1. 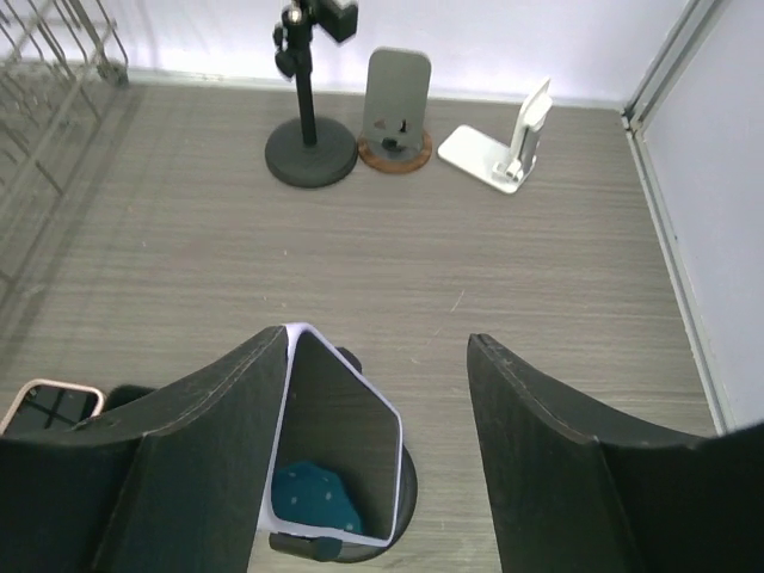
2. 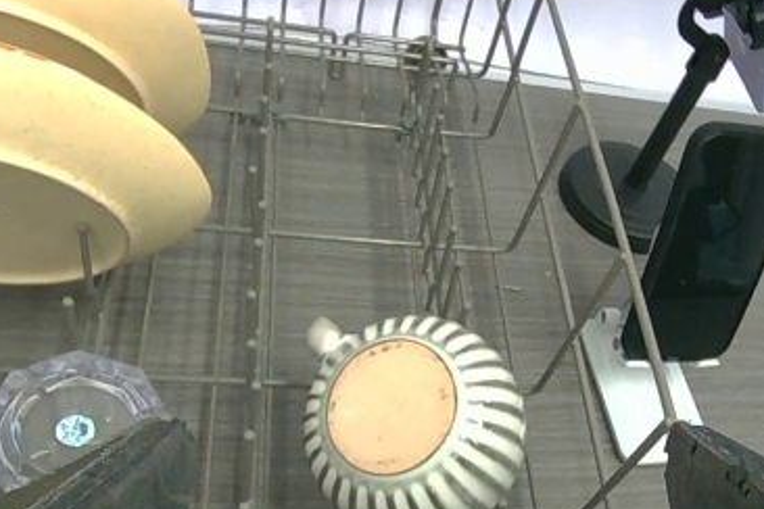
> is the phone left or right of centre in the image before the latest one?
left
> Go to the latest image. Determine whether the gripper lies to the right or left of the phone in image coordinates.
left
